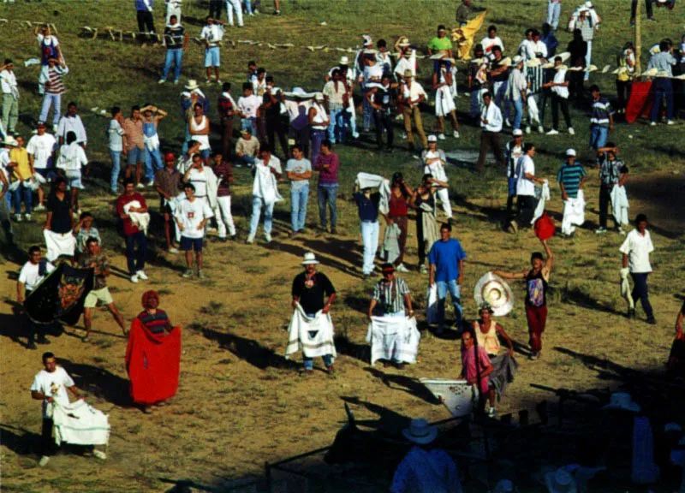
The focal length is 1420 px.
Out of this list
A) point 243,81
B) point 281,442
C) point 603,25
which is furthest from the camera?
point 603,25

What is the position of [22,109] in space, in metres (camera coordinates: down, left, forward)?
(-3.27, 7.61, 33.81)

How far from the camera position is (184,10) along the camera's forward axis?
42.3m

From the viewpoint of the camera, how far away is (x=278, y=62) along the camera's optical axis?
125 feet

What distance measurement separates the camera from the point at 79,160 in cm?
2677

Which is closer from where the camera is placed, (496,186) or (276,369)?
(276,369)

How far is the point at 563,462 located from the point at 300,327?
5025 millimetres

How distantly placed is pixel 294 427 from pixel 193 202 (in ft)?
20.3

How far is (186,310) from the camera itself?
2345 centimetres

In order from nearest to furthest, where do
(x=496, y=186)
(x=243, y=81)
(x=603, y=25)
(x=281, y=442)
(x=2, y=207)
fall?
(x=281, y=442) → (x=2, y=207) → (x=496, y=186) → (x=243, y=81) → (x=603, y=25)

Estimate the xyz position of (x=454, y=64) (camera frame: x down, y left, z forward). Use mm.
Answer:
(-4416, -2712, 34500)

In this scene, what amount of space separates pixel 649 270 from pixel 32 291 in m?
9.65

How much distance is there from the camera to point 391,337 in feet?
68.5

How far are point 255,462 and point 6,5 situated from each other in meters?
26.8

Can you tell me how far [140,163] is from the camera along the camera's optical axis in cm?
2841

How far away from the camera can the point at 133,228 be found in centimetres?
2366

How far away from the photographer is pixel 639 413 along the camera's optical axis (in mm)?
17656

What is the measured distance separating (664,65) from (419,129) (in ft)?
23.2

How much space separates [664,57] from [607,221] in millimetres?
7830

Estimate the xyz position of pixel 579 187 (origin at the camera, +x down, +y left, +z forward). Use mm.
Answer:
(-1145, -4554, 27344)

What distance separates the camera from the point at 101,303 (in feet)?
71.2

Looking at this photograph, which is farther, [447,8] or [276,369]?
[447,8]

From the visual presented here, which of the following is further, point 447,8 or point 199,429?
point 447,8
